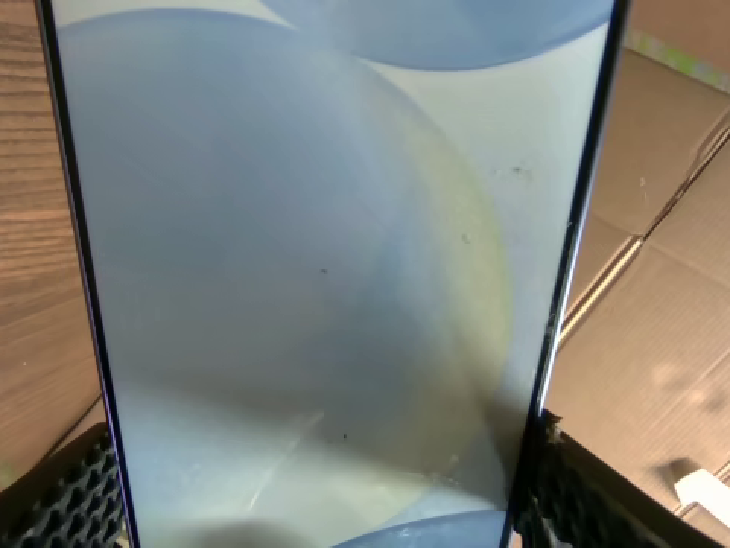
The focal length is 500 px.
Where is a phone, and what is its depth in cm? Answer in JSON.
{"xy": [332, 151], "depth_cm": 7.0}
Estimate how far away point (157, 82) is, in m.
0.07
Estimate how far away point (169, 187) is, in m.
0.07
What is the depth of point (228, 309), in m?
0.08
